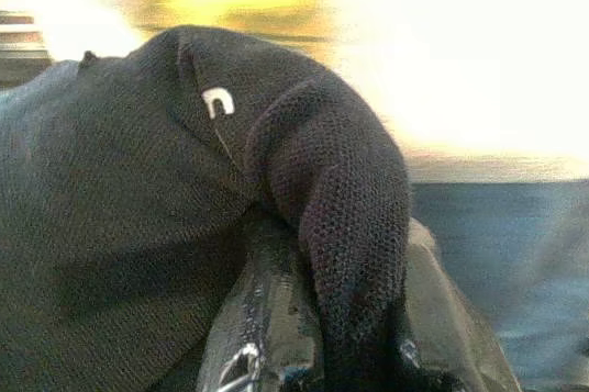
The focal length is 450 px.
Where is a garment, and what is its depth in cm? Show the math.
Location: (99, 187)
Endpoints: (173, 30), (173, 366)
Span in the image = 366 − 30 = 336 px
Physical span ≈ 7.1 cm
Distance from the camera = focal length × physical span / span in the image = 450 × 7.1 / 336 = 9.5 cm
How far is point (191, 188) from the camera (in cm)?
9.1
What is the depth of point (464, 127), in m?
0.241
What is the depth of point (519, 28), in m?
0.191
